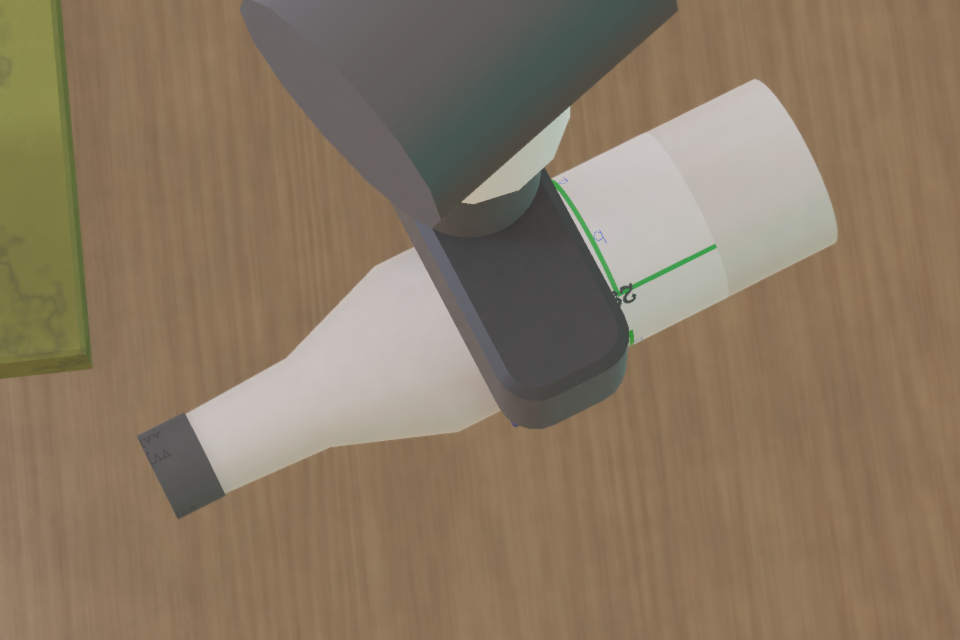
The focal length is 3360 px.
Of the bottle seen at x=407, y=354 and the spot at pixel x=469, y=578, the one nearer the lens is the bottle seen at x=407, y=354.
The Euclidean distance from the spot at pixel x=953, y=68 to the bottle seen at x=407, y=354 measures 127.8 centimetres.
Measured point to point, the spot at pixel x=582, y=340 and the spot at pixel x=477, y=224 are 4.3 centimetres apart.
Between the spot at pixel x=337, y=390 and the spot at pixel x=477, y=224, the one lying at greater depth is the spot at pixel x=337, y=390.
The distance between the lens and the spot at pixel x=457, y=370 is 106.0 centimetres.
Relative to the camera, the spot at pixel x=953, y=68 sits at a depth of 227.6 centimetres.
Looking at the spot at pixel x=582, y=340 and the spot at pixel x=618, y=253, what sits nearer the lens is the spot at pixel x=582, y=340.
